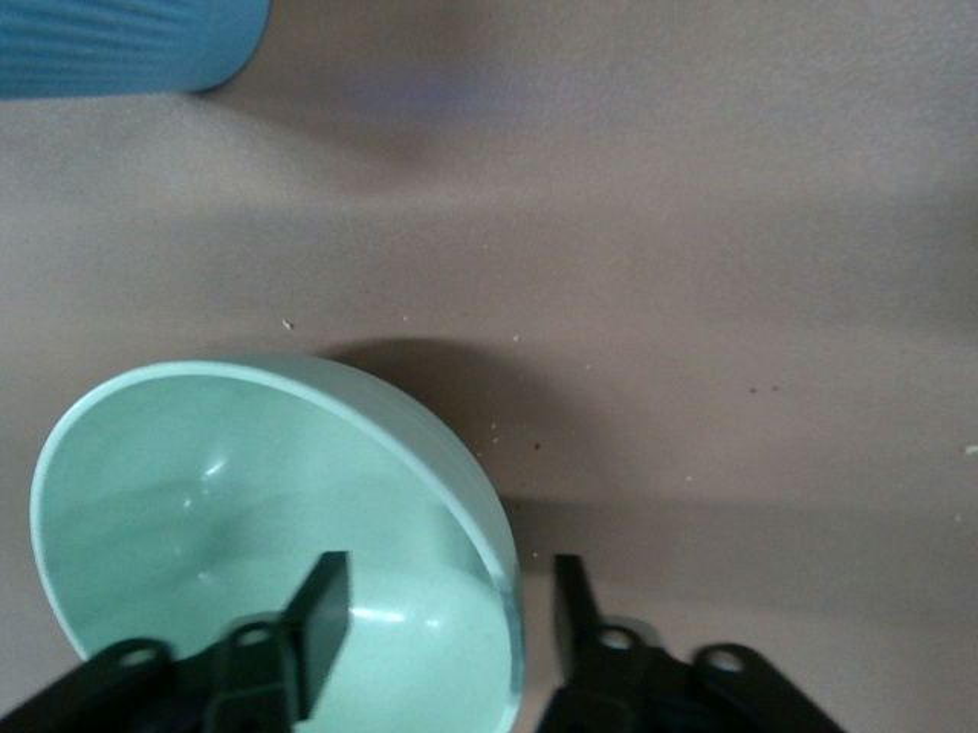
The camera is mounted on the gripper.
* **hand move to the blue cup:** left: 0.064 m; up: 0.122 m; back: 0.048 m
* **gripper lateral delta to the green bowl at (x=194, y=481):** left: 0.086 m
